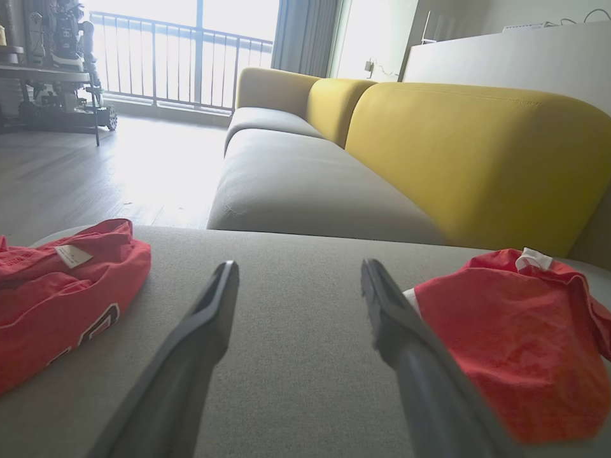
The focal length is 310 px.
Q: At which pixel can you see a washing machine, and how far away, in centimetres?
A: I can't tell, because I don't see any washing machine.
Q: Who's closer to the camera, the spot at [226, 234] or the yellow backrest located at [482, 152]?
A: The spot at [226, 234], it seems.
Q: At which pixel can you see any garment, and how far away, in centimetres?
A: [501, 331], 28.4 cm
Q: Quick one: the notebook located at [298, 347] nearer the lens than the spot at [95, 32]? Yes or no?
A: I can't see the notebook here.
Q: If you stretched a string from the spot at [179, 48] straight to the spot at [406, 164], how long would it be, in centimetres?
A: About 289.8 cm, straight-line.
